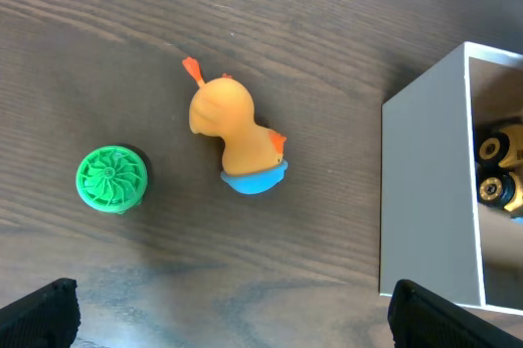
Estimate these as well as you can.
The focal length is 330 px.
Q1. If you walked around to the far side and faced the camera, would the orange duck toy at column 221, row 109 be on your left or right relative to the green round toy at column 112, row 170?
A1. left

Q2. Sorting the orange duck toy at column 221, row 109 and the green round toy at column 112, row 170 by pixel x in ascending order, which comes first, the orange duck toy at column 221, row 109 or the green round toy at column 112, row 170?
A2. the green round toy

